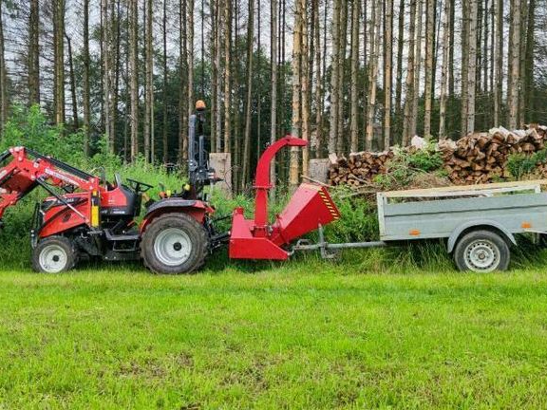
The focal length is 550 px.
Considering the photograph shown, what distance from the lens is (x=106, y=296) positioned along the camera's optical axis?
527 centimetres

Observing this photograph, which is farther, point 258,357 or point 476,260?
point 476,260

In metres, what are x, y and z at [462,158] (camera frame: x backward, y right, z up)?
(-9.47, 3.19, 0.78)

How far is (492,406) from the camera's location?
2.60 metres

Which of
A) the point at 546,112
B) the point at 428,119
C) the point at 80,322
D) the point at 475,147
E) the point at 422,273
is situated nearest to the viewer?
the point at 80,322

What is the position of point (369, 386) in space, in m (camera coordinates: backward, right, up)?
(-2.81, 0.49, -0.92)

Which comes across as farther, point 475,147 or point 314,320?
point 475,147

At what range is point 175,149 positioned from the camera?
26989 mm

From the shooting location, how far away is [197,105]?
22.8 feet

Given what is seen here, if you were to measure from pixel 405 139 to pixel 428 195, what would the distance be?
801cm

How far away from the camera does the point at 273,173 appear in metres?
17.1

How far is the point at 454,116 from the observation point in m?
22.8

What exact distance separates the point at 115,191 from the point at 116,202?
0.17 metres

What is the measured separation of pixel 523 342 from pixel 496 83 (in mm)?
17013

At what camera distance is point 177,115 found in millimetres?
26530

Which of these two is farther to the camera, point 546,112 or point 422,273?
point 546,112

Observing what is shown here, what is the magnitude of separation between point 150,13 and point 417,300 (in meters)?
16.8

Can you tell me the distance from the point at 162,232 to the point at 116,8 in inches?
719

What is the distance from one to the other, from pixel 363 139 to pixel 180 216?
17525 mm

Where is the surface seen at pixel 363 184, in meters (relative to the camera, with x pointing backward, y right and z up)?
(-9.69, 1.57, 0.36)

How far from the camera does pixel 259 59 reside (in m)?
24.9

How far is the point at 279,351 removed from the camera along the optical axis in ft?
11.0

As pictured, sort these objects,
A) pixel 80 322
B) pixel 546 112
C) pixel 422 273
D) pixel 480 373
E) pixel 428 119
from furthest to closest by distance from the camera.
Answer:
pixel 546 112 → pixel 428 119 → pixel 422 273 → pixel 80 322 → pixel 480 373
